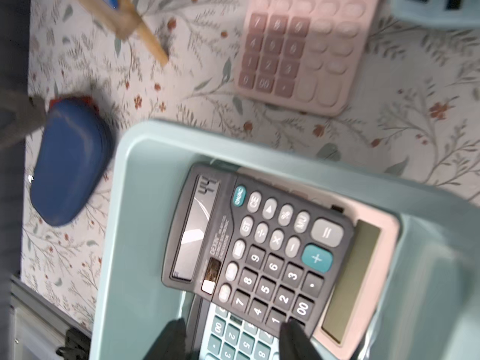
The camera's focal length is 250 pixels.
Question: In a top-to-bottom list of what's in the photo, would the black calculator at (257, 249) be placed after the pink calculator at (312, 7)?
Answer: Yes.

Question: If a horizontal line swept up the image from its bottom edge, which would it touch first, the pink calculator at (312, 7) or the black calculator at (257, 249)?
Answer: The black calculator.

